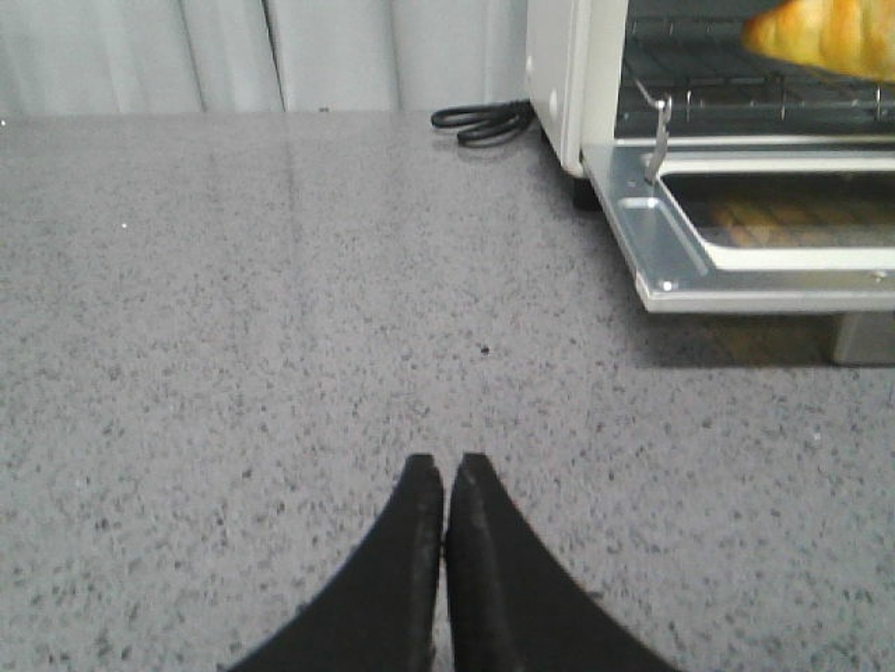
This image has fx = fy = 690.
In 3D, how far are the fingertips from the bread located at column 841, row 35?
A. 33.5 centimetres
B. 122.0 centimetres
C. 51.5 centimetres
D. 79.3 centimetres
A

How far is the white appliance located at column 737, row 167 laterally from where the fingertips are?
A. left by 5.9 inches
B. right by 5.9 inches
B

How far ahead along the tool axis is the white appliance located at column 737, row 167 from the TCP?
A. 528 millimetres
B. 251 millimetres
B

